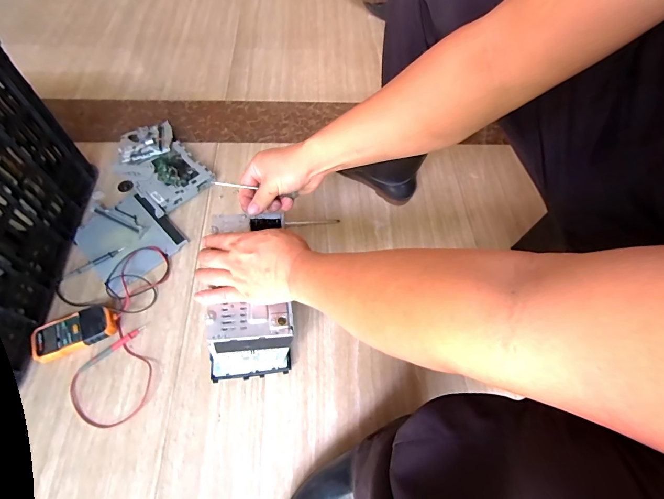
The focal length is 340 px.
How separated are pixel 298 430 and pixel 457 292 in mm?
456

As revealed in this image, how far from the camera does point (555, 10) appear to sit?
0.254 m

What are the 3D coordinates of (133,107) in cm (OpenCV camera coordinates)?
(-50.6, -36.2, 86.7)

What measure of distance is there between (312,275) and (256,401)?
0.334m

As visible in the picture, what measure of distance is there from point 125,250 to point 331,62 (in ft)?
2.536

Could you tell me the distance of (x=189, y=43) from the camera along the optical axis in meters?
1.044

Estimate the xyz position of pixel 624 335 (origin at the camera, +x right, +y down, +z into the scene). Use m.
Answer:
(0.107, 0.032, 0.125)

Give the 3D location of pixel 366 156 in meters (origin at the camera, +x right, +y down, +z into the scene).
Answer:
(0.043, -0.115, 0.423)

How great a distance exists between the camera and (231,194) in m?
0.749

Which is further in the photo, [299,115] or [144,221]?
[299,115]

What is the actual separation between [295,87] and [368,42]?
328 millimetres

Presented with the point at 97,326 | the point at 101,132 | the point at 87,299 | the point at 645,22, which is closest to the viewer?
the point at 645,22

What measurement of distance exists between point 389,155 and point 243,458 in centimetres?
48.7

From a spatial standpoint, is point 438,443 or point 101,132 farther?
point 101,132

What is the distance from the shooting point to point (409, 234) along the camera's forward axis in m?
0.712

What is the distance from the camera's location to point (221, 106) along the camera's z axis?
886 millimetres

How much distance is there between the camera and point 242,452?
51.8 cm

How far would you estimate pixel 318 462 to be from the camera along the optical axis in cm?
51.2

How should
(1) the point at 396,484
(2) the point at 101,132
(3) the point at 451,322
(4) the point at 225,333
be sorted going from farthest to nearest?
(2) the point at 101,132 > (4) the point at 225,333 > (1) the point at 396,484 > (3) the point at 451,322

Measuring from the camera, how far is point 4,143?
0.526 metres

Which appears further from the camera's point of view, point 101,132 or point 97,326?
point 101,132

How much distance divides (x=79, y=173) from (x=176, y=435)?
1.836 ft

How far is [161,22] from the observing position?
1.115 m
